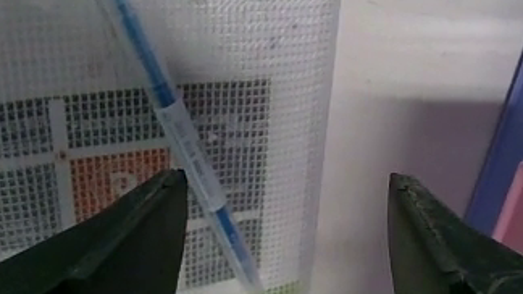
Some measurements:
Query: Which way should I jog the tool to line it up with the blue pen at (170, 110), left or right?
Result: left
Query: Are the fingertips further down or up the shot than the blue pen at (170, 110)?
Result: down
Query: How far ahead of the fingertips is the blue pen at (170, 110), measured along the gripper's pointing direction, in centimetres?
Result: 5.6 centimeters
